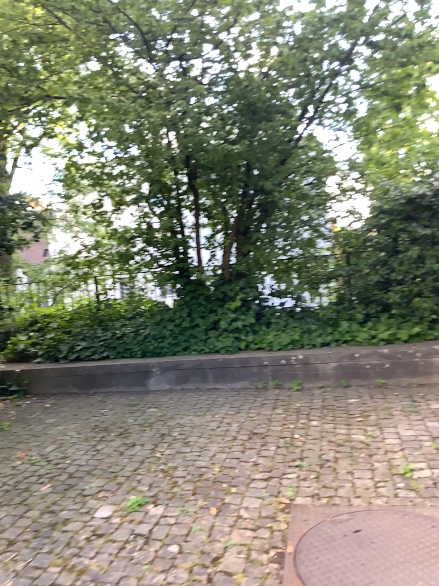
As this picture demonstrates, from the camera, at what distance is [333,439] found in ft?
11.2

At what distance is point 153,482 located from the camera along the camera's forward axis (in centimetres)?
295

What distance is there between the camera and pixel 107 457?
3.38m

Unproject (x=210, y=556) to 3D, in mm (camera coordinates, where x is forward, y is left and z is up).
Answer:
(2184, 37, -1219)

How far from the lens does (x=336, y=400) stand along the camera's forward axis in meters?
4.25

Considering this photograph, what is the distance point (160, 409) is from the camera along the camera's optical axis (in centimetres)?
436

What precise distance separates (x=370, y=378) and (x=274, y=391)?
0.91m

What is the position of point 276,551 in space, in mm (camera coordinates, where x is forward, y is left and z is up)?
(2184, -263, -1198)

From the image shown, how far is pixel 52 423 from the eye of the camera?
4188mm

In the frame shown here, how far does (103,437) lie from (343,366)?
2.36 m

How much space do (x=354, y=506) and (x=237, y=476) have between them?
75 cm

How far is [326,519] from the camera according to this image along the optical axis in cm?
242

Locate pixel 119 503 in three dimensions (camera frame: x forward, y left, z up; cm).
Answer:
(271, 56, -122)

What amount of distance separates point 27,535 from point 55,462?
0.93 metres

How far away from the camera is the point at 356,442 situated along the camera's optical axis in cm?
334

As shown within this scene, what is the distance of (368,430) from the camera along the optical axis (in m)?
3.51
